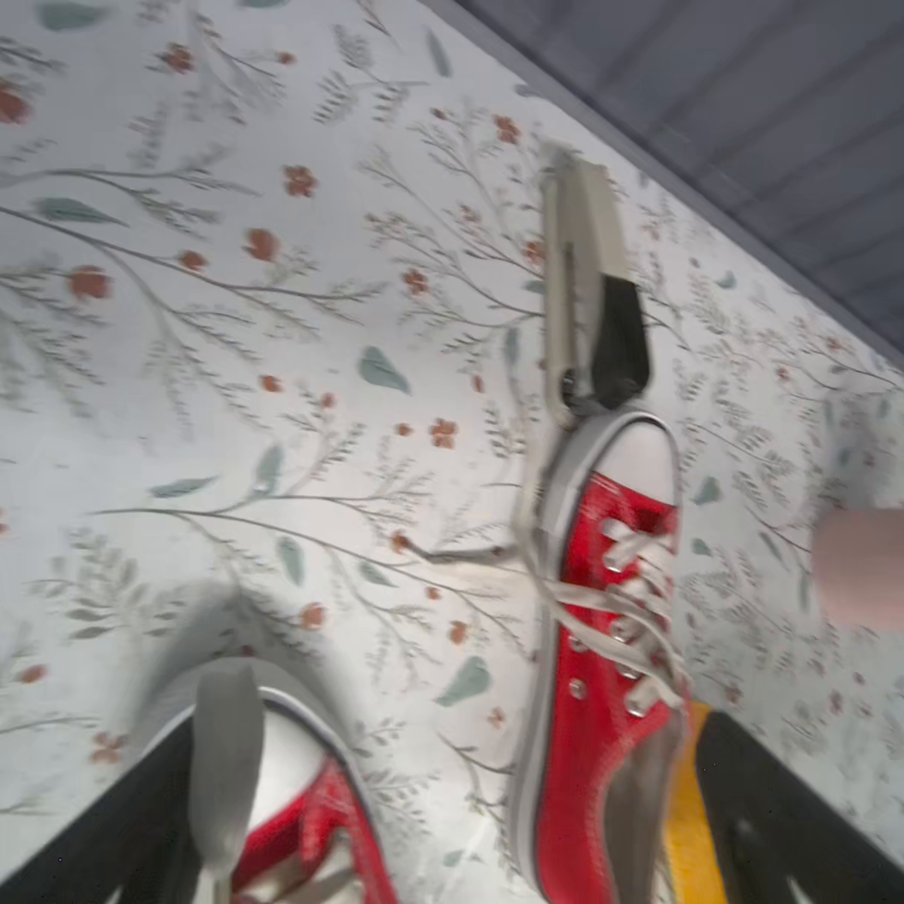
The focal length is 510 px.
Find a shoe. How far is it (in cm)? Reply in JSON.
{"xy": [608, 707], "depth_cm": 23.3}
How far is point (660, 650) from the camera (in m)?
0.237
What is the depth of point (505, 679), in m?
0.279
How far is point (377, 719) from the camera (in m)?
0.245
